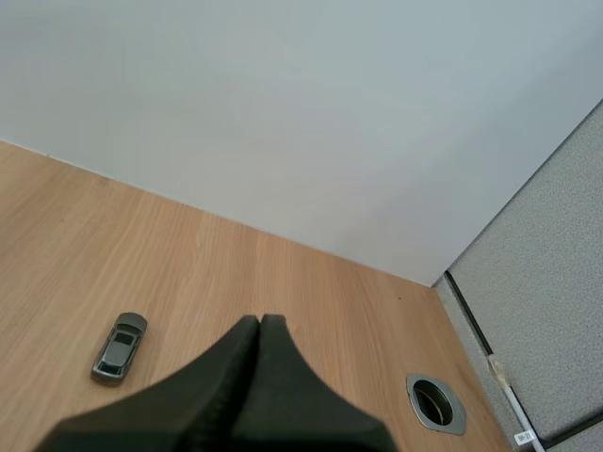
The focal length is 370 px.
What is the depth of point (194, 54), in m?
0.395
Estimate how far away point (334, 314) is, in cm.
47.4
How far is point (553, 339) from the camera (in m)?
0.437
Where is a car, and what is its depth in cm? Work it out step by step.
Location: (111, 364)
Endpoints: (102, 383), (137, 314)
Span in pixels = sqrt((137 - 102)^2 + (383 - 314)^2) = 77 px
Actual span: about 6.4 cm
Distance from the camera = focal length * actual span / span in pixels = 370 * 6.4 / 77 = 30.8 cm
